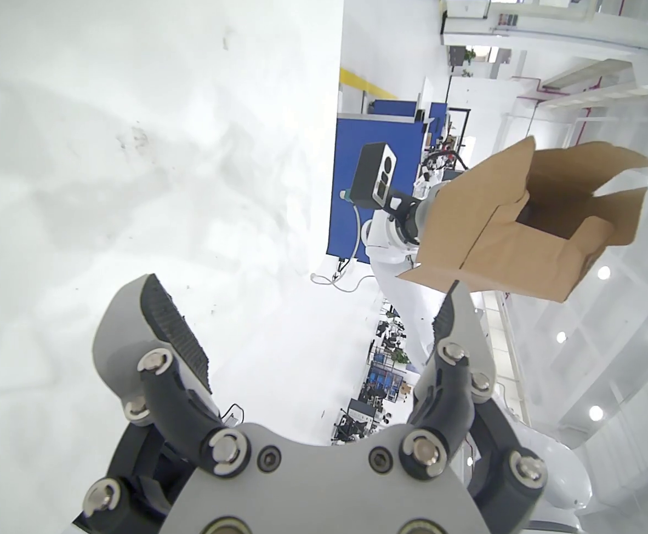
What's the camera depth reading for the surface at <251, 103>? Roughly is fine. Tell me briefly.
Answer: Roughly 0.3 m.
what depth is the carton at <510, 256> at
Roughly is fine. Tell me briefly.
Answer: Looks like 0.2 m.
the surface at <529, 18> vs the surface at <471, 99>, which is further away
Tell me briefly.
Answer: I think the surface at <471, 99>.
what depth is the surface at <537, 421> at
Roughly is fine. Tell me briefly.
Answer: Roughly 5.7 m from the viewpoint.
Work out how far the surface at <556, 492> is from the camera's viewpoint. Roughly is fine. Tell me briefly.
Answer: The depth is 0.4 m.
whether the surface at <220, 36> is farther from the viewer than the surface at <575, 384>
(Y/N)
Answer: N
